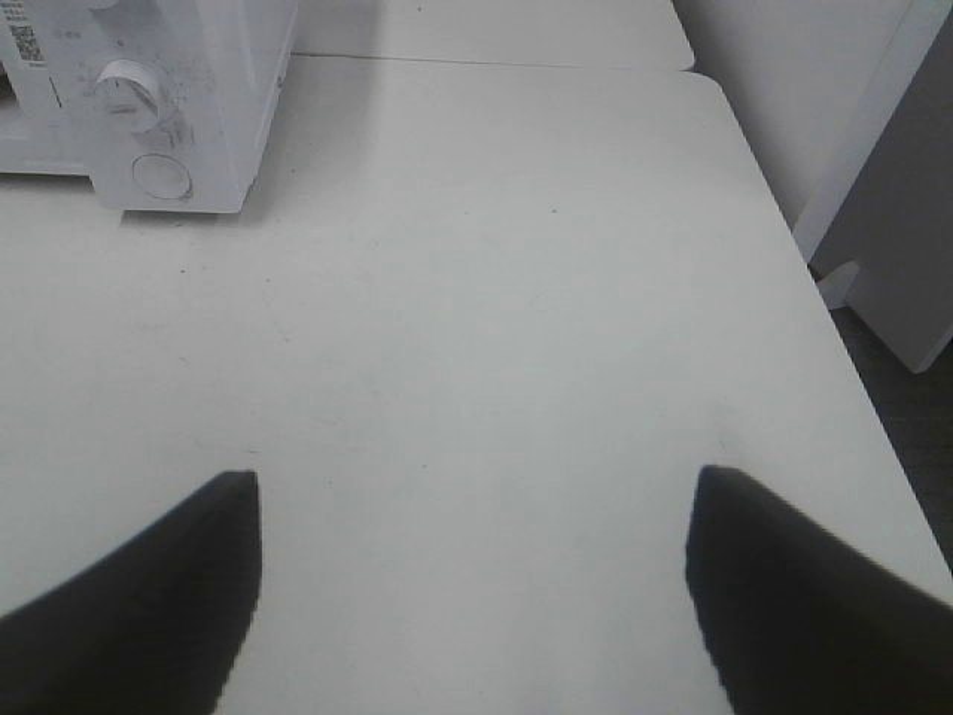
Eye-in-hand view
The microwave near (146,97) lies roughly 399 millimetres from the fingertips.
